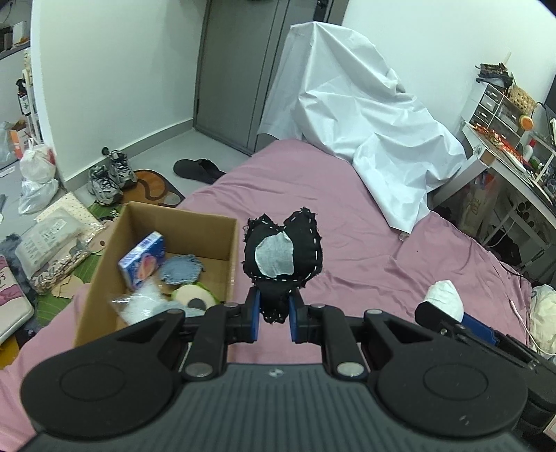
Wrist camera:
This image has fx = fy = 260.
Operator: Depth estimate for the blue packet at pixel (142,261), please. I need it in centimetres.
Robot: 29.2 cm.
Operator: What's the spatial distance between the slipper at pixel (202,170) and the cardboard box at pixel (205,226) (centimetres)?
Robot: 91.8 cm.
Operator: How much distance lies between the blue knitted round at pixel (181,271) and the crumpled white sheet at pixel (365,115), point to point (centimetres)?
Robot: 70.6 cm.
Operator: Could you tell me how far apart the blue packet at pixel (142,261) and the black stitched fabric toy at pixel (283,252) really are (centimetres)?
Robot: 22.5 cm.
